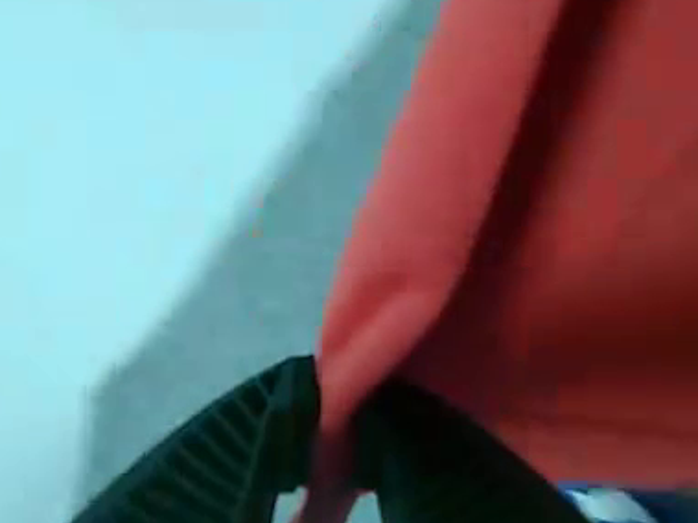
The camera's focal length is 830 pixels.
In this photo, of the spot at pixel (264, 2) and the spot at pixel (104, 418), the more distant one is the spot at pixel (104, 418).
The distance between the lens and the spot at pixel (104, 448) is 69cm.
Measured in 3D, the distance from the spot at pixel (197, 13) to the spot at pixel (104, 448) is 37cm.
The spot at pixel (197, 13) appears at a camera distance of 53cm.
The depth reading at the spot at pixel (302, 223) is 56cm.
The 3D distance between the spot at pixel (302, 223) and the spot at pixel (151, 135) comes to 12cm.
